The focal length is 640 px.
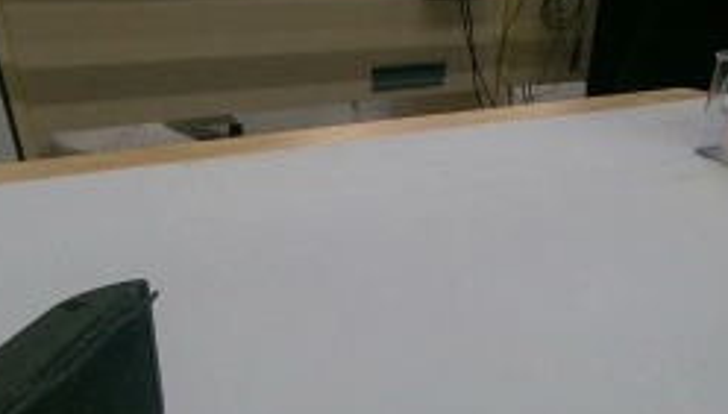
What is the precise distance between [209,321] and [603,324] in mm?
168

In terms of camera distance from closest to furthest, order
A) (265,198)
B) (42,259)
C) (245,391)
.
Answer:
(245,391) → (42,259) → (265,198)

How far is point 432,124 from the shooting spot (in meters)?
0.59

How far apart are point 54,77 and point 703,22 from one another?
135.1 centimetres

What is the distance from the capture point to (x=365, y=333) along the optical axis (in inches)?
10.28

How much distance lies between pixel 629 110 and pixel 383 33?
106.5 cm

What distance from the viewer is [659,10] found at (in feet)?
4.84

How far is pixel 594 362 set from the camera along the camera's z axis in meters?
0.24

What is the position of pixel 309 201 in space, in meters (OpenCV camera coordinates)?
(-0.032, -0.003, 0.380)

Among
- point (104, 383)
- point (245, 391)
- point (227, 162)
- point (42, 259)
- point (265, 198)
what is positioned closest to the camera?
point (104, 383)

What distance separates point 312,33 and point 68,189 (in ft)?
3.89

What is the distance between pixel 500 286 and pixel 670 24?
4.560 ft

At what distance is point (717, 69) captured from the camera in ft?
1.48

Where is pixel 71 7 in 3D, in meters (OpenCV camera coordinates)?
(-0.561, -0.381, 1.286)

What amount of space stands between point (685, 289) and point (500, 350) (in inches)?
4.34

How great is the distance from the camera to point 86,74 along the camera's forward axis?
52.96 inches

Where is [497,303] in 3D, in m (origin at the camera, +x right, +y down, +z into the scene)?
(0.060, 0.044, 0.283)

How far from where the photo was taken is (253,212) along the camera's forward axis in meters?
0.36

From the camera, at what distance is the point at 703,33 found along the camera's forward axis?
53.95 inches

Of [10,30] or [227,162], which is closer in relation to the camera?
[227,162]

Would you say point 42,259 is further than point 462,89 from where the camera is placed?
No

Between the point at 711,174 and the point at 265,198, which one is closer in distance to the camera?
the point at 265,198

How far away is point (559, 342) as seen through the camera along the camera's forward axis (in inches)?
10.12
